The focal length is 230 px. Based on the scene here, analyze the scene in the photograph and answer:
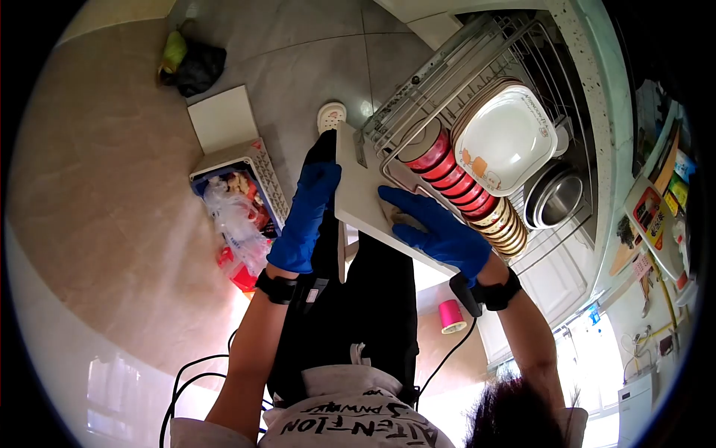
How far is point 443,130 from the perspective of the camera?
35.7cm

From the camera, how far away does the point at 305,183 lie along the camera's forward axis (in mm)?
288

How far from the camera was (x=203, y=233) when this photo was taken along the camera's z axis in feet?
2.672

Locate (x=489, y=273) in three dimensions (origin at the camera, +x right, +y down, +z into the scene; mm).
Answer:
(155, 54, 228)

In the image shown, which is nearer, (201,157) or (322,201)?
(322,201)

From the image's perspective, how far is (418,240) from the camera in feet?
0.852

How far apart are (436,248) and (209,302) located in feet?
2.952

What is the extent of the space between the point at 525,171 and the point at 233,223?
97.1 cm

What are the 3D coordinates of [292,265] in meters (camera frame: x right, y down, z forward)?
(-0.075, 0.048, 0.270)

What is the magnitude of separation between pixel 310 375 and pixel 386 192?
0.300 meters

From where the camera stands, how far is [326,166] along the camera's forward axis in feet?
1.040

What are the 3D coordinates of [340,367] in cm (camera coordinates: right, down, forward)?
(-2.1, 21.8, 30.8)

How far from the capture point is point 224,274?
0.918m

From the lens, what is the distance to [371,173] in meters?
0.360

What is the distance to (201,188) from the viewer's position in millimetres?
775

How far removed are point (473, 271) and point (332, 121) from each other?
0.729 metres

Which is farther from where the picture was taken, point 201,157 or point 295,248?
point 201,157

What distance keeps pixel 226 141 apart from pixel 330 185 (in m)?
0.798

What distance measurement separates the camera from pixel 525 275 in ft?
4.016

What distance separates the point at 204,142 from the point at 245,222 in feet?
1.444
